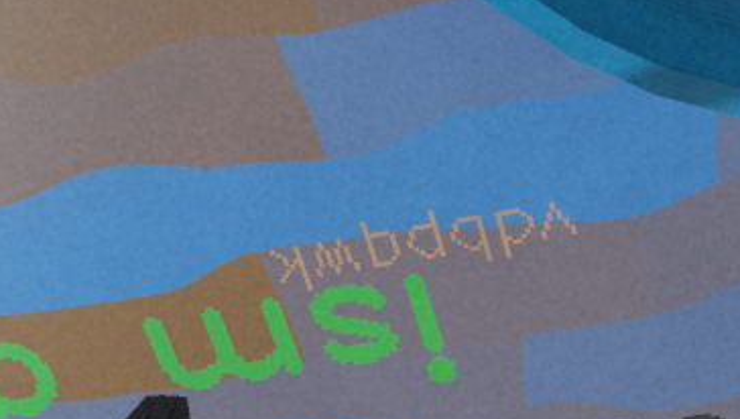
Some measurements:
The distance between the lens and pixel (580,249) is 16.9 cm.
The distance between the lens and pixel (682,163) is 16.0 cm.
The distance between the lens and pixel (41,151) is 17.3 cm.
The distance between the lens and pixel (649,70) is 12.5 cm.
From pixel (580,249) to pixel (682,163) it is 1.8 cm.
